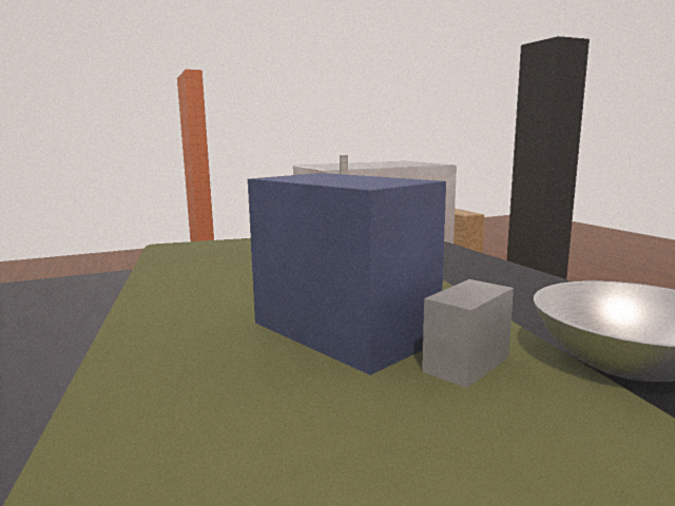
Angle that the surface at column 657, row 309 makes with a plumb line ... 32°
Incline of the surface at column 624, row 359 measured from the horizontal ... 57°
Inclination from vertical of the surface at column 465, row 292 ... 90°
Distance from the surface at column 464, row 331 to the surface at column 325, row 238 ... 0.095 m
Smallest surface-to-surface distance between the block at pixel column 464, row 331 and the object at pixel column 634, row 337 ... 0.014 m
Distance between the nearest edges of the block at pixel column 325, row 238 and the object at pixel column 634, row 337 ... 0.056 m
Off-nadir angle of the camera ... 77°
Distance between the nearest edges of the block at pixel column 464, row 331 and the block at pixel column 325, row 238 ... 0.015 m
